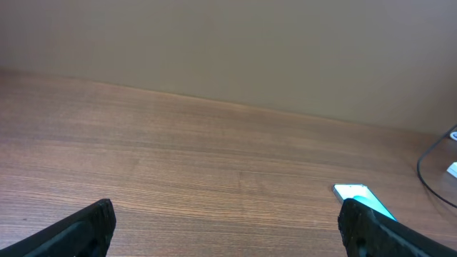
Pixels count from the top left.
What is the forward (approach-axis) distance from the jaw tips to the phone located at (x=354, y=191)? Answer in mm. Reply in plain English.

The approach-axis offset between the TCP and the phone located at (x=354, y=191) is 234 millimeters.

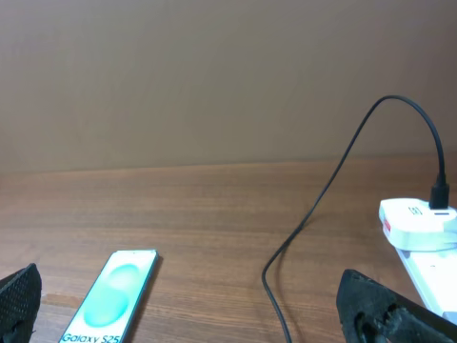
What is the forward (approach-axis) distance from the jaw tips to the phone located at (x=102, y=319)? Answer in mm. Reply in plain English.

The approach-axis offset between the TCP and the phone located at (x=102, y=319) is 155 millimeters.

